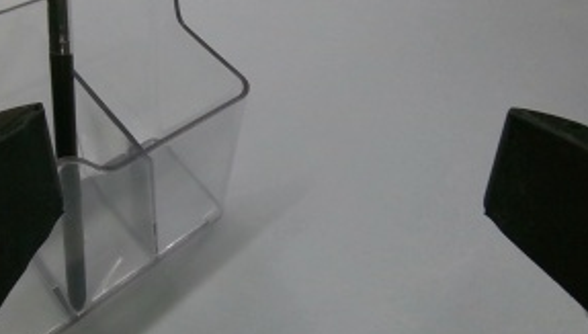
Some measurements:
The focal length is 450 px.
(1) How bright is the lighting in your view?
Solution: Rather dim and grey
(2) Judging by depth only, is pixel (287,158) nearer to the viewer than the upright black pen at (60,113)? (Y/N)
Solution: N
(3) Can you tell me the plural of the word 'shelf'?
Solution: Shelves
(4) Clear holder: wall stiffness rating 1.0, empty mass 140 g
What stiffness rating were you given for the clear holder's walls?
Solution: 1.0
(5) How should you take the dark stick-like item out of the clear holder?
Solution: Grip its upper part and lift straight up
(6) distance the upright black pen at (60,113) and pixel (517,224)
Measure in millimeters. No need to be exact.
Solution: 136
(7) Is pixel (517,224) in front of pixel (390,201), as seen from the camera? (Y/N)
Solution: Y
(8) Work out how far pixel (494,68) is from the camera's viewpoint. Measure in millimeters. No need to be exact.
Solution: 336
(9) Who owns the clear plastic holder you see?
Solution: I can't tell who owns it from a photo.
